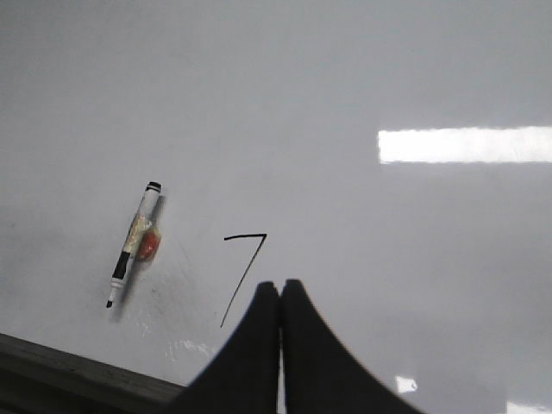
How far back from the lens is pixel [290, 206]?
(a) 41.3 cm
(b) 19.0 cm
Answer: a
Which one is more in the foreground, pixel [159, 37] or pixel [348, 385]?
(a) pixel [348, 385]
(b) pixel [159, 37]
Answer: a
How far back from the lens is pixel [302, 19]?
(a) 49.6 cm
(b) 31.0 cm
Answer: a
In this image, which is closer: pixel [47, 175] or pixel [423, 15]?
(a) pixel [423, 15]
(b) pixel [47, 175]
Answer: a
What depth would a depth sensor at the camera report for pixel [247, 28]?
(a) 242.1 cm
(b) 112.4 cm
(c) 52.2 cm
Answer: c
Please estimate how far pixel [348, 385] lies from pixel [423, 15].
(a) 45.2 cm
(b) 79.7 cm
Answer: a
